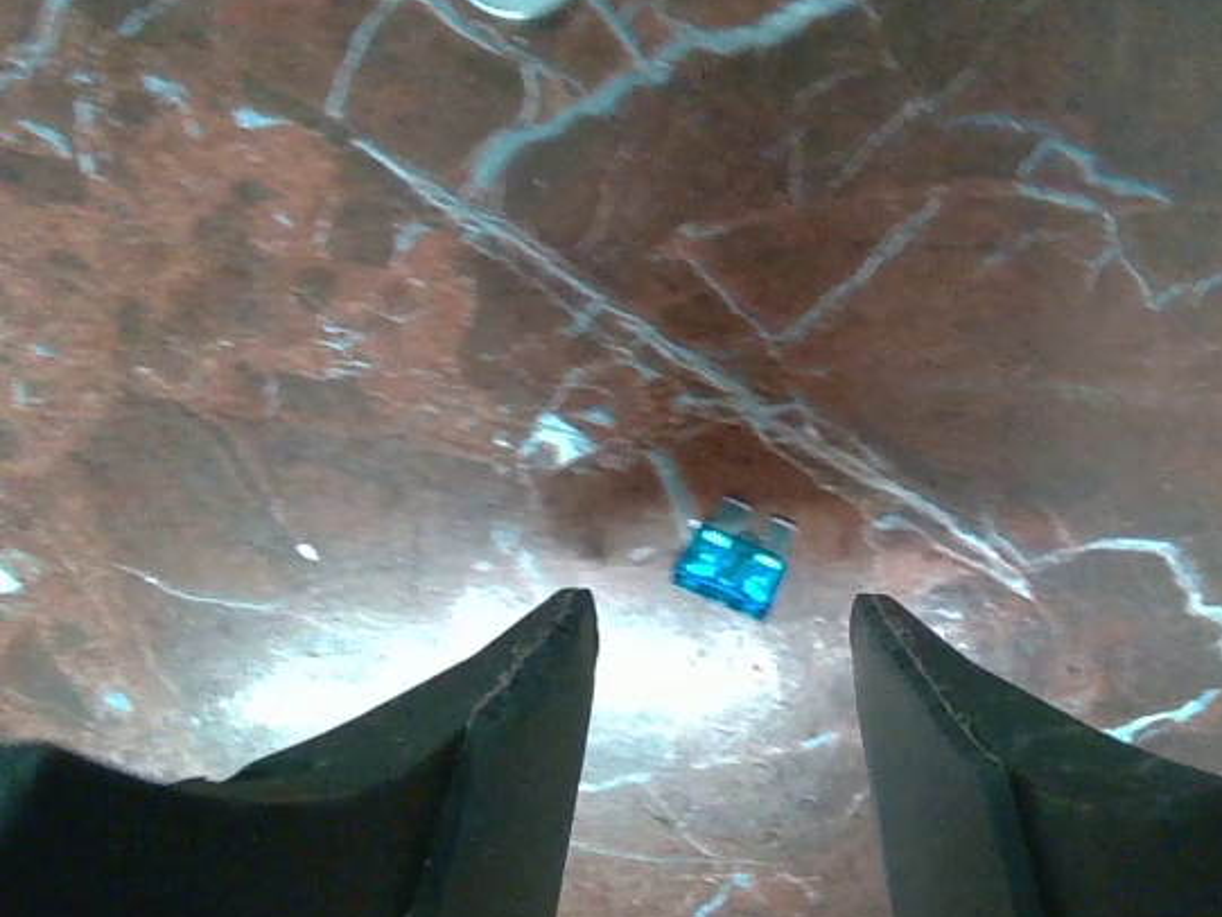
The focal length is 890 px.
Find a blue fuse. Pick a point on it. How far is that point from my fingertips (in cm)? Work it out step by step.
Where the fingertips would meet: pixel (694, 609), depth ≈ 14.9 cm
Blue fuse: pixel (730, 563), depth ≈ 15.9 cm
Forward = object depth − fingertip depth = 15.9 − 14.9 = 1.0 cm
Right of the fingertips ≈ 0.6 cm
Down from the fingertips ≈ -0.7 cm
Total distance = √(forward² + right² + down²) = √(1.0² + 0.6² + (-0.7)²) = 1.4 cm
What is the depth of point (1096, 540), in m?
0.161
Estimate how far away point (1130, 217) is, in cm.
14.1
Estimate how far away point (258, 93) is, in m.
0.132
